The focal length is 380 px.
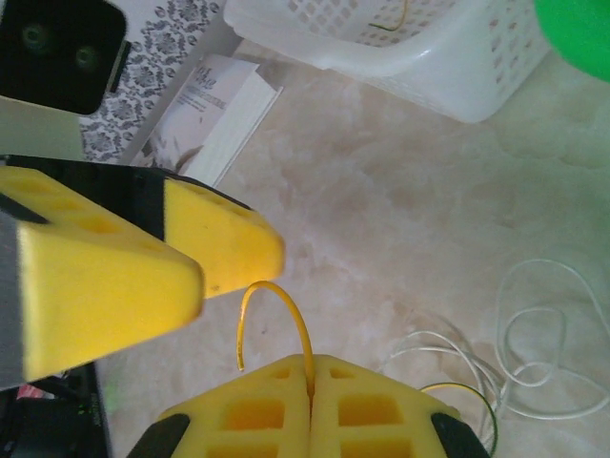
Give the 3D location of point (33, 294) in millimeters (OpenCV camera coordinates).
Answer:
(-55, 12, 75)

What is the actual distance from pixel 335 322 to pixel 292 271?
0.06 metres

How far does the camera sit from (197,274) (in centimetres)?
9.2

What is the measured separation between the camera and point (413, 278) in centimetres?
22.5

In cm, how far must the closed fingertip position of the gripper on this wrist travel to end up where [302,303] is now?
18.0

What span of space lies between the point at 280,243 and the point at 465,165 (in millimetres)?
147

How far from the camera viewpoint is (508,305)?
0.19m

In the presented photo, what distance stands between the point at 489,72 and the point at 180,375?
0.32 metres

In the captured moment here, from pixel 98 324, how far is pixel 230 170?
1.146 feet

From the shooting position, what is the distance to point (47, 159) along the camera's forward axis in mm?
128

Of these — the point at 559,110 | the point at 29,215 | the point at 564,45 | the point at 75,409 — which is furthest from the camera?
the point at 75,409

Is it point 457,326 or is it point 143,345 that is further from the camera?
point 143,345

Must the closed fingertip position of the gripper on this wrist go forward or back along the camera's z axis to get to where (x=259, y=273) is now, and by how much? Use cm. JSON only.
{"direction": "forward", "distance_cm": 5.2}

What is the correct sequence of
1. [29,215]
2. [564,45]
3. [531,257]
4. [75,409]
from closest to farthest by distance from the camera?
[29,215] → [564,45] → [531,257] → [75,409]

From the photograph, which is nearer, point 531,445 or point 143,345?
point 531,445

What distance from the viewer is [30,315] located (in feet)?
0.25

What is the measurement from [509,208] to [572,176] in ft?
0.11

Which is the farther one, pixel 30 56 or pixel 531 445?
pixel 531 445

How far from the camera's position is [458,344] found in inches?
7.62

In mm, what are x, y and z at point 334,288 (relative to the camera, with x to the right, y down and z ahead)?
(20, 38, 260)

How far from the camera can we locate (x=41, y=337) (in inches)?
3.03

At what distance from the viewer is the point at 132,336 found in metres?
0.09

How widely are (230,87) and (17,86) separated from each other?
30.6cm

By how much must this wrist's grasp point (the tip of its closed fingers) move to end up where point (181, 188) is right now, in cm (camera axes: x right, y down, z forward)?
(-5.1, -5.3, 5.9)

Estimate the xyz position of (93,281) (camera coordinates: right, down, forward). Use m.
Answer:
(-0.046, 0.010, 0.080)

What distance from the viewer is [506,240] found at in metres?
0.20

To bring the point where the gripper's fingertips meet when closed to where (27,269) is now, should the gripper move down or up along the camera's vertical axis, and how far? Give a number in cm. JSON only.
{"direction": "up", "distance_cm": 2.8}
